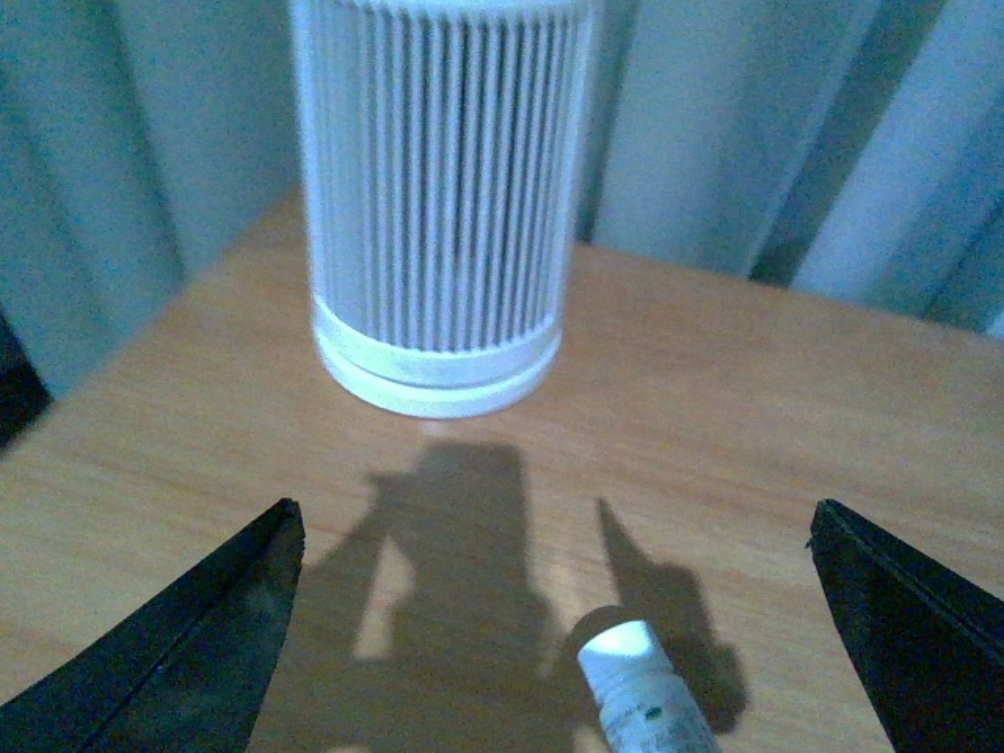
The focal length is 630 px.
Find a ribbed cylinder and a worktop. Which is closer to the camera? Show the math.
Ribbed cylinder: pixel (440, 204), depth: about 21.6 cm
Worktop: pixel (785, 392), depth: about 31.0 cm
Compare the depths: 21.6 < 31.0
Answer: ribbed cylinder
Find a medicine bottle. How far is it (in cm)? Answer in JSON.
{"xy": [634, 691], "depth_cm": 17.4}
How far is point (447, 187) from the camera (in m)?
0.21
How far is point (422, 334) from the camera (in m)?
0.25
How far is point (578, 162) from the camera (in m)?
0.24
